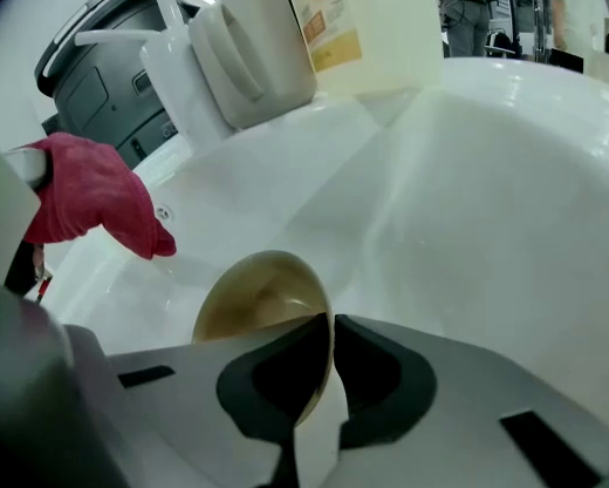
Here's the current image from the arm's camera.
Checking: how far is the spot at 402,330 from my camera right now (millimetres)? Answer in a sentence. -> In this image, the depth of the spot at 402,330 is roughly 79 millimetres.
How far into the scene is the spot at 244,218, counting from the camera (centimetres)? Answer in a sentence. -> The depth of the spot at 244,218 is 16.5 centimetres.
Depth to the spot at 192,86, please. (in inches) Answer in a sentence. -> The spot at 192,86 sits 4.2 inches from the camera.
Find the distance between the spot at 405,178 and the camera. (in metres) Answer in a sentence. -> The distance between the lens and the spot at 405,178 is 0.108 metres.
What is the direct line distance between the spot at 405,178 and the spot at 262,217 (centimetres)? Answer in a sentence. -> The distance from the spot at 405,178 to the spot at 262,217 is 12.4 centimetres.
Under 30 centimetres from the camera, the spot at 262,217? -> Yes
